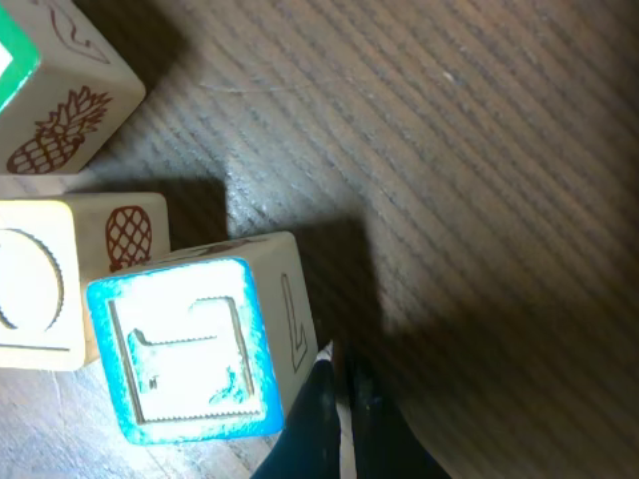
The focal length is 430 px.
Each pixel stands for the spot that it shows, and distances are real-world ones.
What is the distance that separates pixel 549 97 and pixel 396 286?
4.8cm

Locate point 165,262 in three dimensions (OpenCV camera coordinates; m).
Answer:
(-0.028, 0.004, 0.079)

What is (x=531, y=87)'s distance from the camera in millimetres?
83

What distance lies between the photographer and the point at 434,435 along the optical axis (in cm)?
9.6

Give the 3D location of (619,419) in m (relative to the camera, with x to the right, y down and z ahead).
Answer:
(0.063, 0.038, 0.088)

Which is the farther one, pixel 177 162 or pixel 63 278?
pixel 177 162

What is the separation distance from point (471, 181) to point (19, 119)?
8.4 centimetres

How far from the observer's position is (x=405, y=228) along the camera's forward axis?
91 mm

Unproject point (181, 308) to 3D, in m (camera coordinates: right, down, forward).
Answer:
(-0.022, 0.011, 0.070)

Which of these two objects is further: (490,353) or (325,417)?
(490,353)

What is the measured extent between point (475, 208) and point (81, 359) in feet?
0.258

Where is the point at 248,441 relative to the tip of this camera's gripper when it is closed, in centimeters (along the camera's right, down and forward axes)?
(-1.9, 1.5, 1.0)

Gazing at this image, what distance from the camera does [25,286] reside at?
0.245 feet

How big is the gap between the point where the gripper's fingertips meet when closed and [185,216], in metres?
0.052

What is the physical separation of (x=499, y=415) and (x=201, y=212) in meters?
0.080

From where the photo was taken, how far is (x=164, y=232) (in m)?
0.097

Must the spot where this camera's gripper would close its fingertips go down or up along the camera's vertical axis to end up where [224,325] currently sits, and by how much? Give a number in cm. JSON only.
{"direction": "up", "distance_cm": 2.1}

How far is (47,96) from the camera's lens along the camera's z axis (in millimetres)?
75

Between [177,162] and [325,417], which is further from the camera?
[177,162]

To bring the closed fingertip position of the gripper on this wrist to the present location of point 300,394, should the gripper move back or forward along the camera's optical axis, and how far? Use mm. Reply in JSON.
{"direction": "back", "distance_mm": 19}

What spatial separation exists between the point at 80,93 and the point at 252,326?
0.178ft

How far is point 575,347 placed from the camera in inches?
3.45

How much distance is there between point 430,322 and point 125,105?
8.1 cm

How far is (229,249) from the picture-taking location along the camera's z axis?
0.081 metres

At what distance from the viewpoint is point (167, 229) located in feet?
0.323
